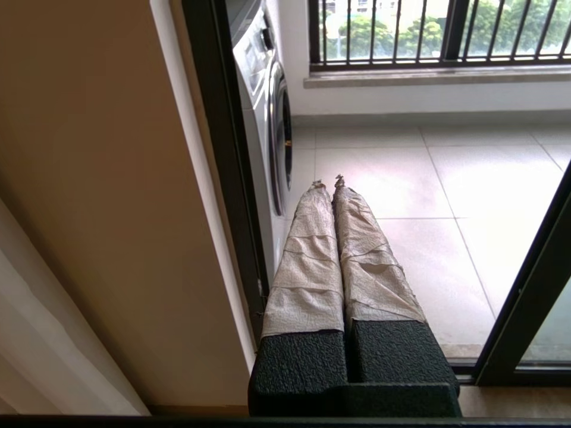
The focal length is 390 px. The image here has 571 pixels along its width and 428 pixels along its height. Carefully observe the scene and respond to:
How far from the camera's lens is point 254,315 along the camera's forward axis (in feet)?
3.154

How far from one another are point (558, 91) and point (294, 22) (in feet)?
5.353

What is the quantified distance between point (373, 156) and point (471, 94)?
76.4cm

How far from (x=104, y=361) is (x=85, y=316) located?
4.50 inches

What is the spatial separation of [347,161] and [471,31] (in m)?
1.092

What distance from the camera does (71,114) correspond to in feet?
1.657

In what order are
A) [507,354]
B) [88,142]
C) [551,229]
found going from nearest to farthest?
1. [88,142]
2. [551,229]
3. [507,354]

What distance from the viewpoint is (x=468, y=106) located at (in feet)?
7.855

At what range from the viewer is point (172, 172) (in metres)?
0.562

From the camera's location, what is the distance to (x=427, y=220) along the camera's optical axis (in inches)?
70.83

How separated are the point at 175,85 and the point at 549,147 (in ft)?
7.653

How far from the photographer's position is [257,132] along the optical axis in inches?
38.94

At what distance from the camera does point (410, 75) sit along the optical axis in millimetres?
2337

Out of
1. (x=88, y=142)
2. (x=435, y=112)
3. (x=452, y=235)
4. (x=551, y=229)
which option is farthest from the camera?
(x=435, y=112)

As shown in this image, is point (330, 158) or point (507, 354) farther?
point (330, 158)

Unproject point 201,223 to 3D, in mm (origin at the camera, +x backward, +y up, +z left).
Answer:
(-626, -15, 135)

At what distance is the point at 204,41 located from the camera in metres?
0.520

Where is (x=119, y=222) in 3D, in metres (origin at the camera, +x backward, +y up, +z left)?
(-0.632, -0.013, 0.268)

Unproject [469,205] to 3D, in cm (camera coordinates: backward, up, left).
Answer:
(-186.8, 4.2, -89.8)

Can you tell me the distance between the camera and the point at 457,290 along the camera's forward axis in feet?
4.920

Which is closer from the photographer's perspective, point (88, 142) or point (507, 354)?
point (88, 142)

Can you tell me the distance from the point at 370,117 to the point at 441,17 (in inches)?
27.31

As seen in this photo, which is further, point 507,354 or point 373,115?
point 373,115
